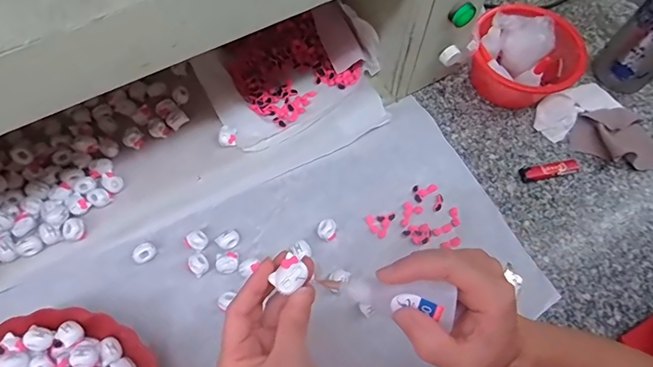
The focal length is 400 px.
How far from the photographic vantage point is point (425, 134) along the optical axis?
1.846ft

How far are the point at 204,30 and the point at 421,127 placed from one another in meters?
0.346

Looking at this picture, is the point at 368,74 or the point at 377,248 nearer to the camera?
the point at 377,248

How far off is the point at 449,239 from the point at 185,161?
1.147ft

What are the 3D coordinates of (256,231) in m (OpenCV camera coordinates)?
(-0.088, 0.060, 0.503)

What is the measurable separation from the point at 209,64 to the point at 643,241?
1.976ft

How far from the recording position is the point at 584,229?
510mm

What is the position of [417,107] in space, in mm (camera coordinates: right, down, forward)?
(131, -109, 579)

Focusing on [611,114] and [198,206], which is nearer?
[198,206]

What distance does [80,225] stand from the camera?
1.545 ft

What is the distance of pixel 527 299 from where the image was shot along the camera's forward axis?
0.474m

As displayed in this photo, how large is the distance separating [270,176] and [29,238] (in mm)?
283

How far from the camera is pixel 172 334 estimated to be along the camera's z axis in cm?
44.4

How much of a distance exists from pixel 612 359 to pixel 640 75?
41.8 cm

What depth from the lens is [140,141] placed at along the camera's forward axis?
0.526 metres

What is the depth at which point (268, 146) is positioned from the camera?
53.1 centimetres

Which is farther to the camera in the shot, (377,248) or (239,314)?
(377,248)

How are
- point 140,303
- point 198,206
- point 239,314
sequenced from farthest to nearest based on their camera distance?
point 198,206 → point 140,303 → point 239,314

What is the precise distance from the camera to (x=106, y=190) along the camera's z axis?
0.490 m

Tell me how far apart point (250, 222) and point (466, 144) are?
31.1 cm

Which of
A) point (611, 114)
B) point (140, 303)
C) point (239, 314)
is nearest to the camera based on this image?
point (239, 314)

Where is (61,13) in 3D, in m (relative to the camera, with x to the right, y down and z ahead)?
(-0.171, -0.109, 0.261)

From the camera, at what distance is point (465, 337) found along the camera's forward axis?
0.250 meters
